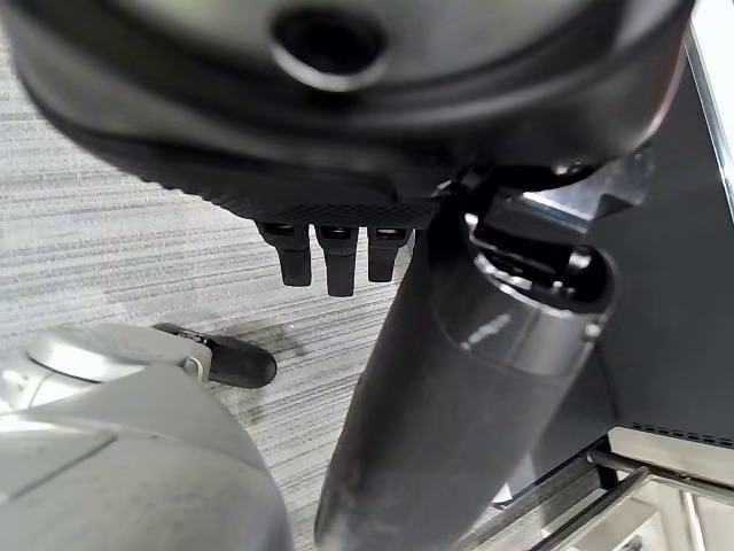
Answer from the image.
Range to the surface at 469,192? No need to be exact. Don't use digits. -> seven centimetres
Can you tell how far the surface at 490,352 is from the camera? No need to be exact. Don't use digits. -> seven centimetres
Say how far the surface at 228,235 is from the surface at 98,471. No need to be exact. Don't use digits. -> fifty-three centimetres
